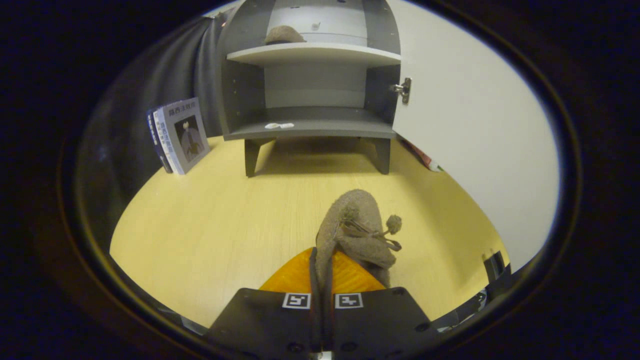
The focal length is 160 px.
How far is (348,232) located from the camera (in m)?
0.137

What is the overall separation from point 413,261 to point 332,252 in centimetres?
17.5

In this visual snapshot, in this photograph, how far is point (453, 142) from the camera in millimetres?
155

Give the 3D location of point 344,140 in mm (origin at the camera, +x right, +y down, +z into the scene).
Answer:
(72, -194, 574)

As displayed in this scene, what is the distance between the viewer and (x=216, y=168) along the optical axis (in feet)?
1.274

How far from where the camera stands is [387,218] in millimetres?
285

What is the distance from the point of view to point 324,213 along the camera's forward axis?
28.9cm

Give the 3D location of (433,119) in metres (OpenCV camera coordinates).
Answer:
(0.160, -0.112, 0.181)

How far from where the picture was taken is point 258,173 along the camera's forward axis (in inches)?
14.89

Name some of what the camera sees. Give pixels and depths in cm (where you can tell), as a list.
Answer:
- grey shoe cabinet [240,85]: 25.4 cm
- small white scrap [282,126]: 29.1 cm
- brown suede shoe [357,225]

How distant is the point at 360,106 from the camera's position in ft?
1.702

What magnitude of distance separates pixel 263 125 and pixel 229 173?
17.4cm

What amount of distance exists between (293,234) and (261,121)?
284mm

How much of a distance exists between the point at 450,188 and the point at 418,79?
35.1 cm

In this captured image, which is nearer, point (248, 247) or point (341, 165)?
point (248, 247)

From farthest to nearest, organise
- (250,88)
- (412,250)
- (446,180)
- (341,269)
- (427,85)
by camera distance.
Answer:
(446,180), (250,88), (412,250), (427,85), (341,269)

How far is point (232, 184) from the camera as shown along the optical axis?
1.102ft
